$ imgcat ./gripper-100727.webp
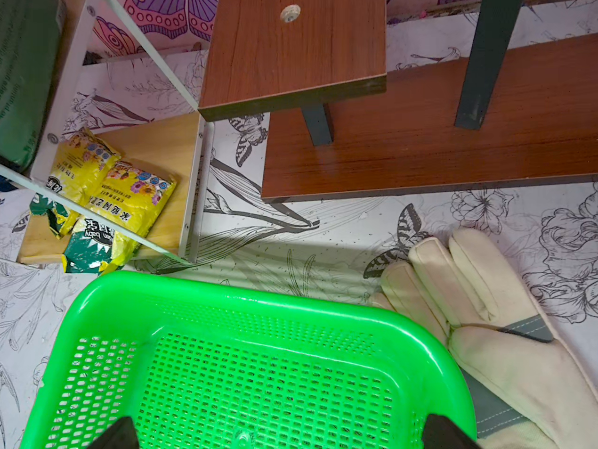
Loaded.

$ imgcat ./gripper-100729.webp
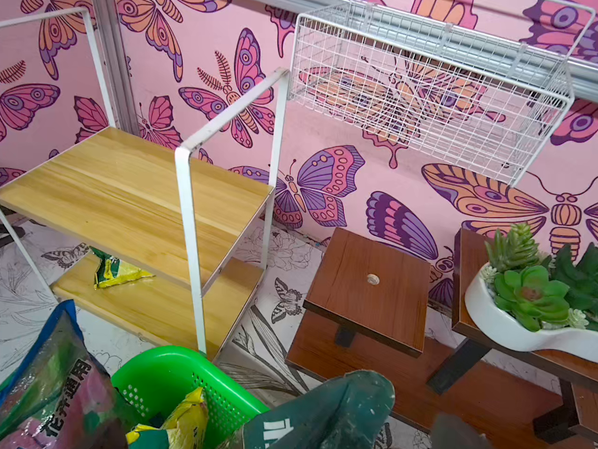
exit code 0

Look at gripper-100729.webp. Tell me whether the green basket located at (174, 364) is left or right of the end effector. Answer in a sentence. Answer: The lateral correction needed for the green basket located at (174, 364) is to the left.
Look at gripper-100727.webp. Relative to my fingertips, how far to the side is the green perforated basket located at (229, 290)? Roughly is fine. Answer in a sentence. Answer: The horizontal offset in the image from the tool tip to the green perforated basket located at (229, 290) is 5cm to the left.
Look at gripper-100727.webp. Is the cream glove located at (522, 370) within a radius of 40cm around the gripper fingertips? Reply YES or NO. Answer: YES
